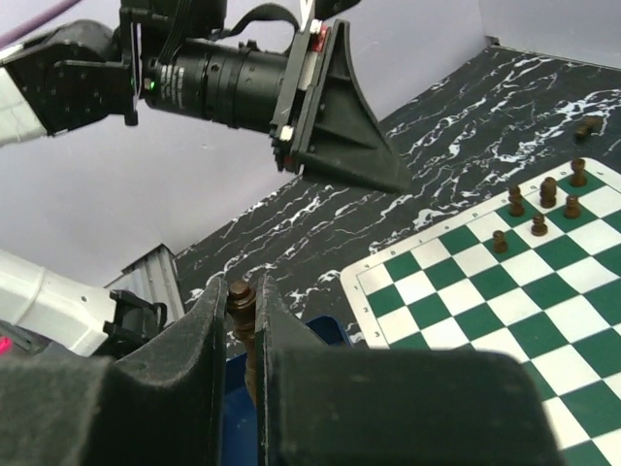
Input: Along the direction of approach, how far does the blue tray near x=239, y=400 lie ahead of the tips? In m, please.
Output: ~0.088 m
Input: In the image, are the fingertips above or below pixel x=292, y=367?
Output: above
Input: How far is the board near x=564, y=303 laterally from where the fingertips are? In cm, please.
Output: 29.6 cm right
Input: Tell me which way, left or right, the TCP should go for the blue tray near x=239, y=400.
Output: left
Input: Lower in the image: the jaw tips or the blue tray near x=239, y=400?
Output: the blue tray near x=239, y=400
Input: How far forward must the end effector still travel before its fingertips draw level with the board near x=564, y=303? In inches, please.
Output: ~4.8 in
